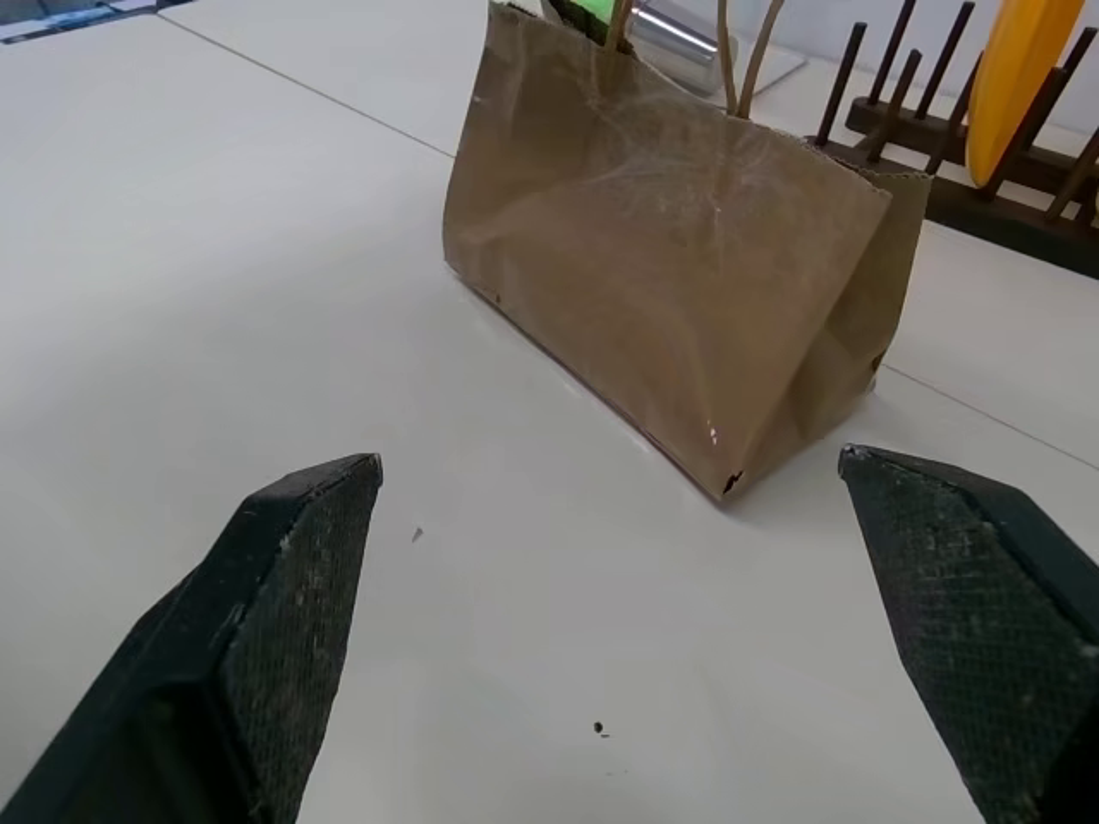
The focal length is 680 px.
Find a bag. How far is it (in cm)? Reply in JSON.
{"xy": [708, 270], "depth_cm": 24.8}
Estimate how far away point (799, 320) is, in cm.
22.5
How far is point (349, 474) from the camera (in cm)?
9.1
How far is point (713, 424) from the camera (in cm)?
25.5
